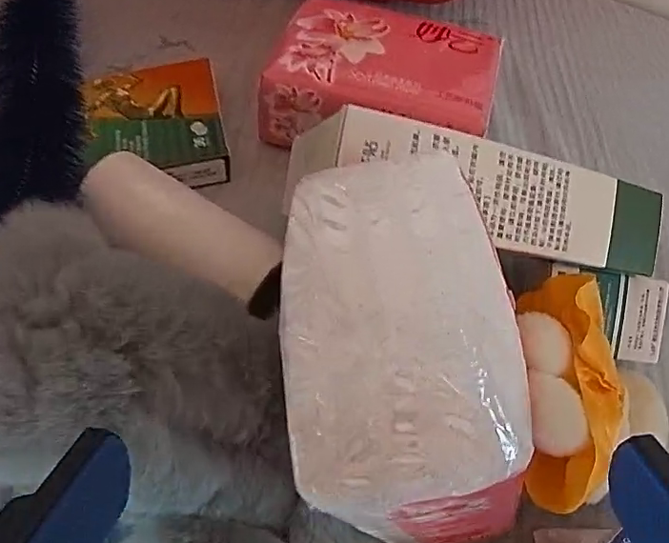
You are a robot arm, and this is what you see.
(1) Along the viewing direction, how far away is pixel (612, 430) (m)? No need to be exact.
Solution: 0.18 m
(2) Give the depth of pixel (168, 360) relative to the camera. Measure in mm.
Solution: 136 mm
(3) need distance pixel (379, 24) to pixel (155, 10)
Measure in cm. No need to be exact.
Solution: 19 cm
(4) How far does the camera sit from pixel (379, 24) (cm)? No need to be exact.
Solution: 30 cm
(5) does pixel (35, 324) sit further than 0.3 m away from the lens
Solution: No
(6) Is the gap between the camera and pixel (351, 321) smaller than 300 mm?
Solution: Yes
